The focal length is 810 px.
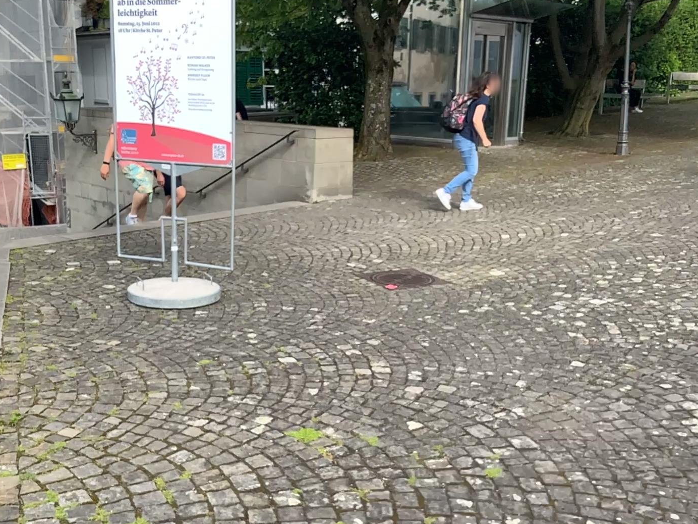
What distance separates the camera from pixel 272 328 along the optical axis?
4.89 m

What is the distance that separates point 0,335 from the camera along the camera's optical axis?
15.4ft

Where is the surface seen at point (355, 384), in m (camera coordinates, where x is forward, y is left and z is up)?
(3.99, -0.03, -0.61)

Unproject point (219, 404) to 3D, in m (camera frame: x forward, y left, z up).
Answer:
(3.67, 0.59, -0.65)

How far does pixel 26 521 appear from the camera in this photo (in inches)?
103

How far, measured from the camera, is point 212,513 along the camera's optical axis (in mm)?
2715

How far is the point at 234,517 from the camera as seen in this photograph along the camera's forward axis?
2.70 metres

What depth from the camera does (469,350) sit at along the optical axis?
456cm

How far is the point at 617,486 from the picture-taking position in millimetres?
2993

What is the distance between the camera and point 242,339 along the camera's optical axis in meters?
4.65

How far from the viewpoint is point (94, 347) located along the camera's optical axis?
4469 millimetres
